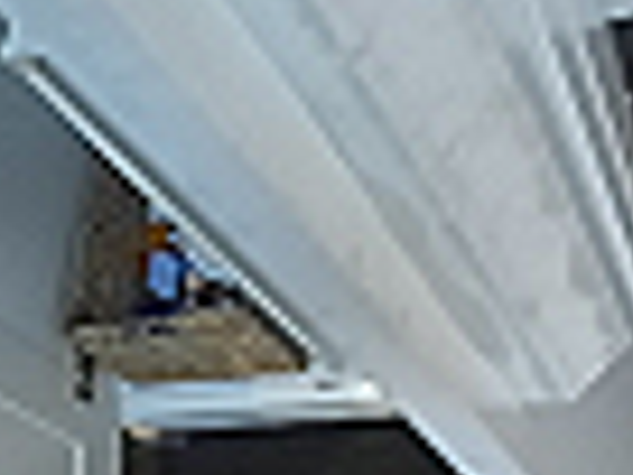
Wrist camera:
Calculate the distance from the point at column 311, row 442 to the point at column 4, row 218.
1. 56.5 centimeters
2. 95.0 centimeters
1
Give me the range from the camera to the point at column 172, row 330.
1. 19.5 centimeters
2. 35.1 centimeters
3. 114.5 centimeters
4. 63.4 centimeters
3
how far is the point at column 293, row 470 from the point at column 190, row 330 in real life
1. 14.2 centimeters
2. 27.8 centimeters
2
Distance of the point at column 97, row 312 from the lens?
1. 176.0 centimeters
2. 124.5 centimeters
2
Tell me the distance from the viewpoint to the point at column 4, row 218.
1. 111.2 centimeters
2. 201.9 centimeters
1
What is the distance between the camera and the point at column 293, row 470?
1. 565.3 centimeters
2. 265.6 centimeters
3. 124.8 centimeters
3
